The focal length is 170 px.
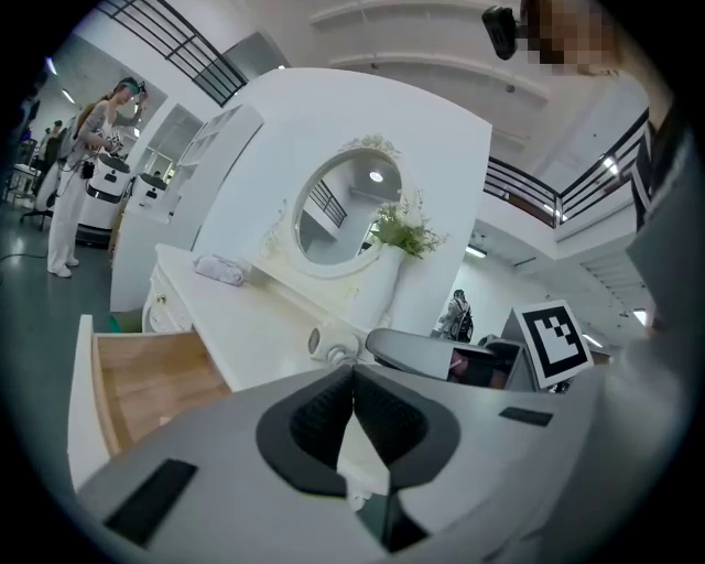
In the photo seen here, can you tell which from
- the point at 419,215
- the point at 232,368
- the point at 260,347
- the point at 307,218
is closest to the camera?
the point at 232,368

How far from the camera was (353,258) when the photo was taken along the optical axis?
0.59 meters

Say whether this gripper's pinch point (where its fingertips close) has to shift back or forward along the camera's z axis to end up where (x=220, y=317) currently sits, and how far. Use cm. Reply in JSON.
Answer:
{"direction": "forward", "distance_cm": 20.0}

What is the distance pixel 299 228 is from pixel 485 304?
3532mm

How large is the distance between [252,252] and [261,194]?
0.37 meters

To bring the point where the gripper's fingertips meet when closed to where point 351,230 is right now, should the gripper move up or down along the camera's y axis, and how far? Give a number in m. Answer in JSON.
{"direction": "up", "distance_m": 0.252}

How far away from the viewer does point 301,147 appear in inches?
32.36

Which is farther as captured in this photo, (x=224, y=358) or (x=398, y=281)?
(x=398, y=281)

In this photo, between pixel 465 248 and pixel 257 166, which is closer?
pixel 465 248

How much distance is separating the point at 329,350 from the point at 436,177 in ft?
2.45

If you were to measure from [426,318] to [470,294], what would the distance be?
10.025 ft

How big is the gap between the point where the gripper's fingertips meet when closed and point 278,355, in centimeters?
26.4

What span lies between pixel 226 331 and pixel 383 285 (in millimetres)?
391

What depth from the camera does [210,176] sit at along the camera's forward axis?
93.7cm

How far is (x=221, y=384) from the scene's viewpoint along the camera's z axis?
27.2 cm

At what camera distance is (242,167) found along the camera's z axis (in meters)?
0.99

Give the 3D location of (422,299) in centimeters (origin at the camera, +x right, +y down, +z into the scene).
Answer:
(25.5, 7.3, 55.8)

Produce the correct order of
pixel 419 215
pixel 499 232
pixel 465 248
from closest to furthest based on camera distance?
pixel 419 215 → pixel 465 248 → pixel 499 232

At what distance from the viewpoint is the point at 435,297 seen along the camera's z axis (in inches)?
21.52

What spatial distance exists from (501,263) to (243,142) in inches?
170.19

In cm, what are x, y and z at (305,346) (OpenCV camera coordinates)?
(-10.9, 16.7, 38.2)

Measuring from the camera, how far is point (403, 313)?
0.57m

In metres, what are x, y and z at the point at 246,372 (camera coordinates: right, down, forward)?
(-0.164, 0.149, 0.216)

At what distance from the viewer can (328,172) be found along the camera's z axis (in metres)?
0.74

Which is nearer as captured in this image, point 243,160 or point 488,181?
point 243,160

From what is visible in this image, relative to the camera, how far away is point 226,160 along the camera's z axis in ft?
3.20

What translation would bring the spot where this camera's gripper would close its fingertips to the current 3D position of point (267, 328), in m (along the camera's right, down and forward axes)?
(-0.212, 0.071, 0.264)
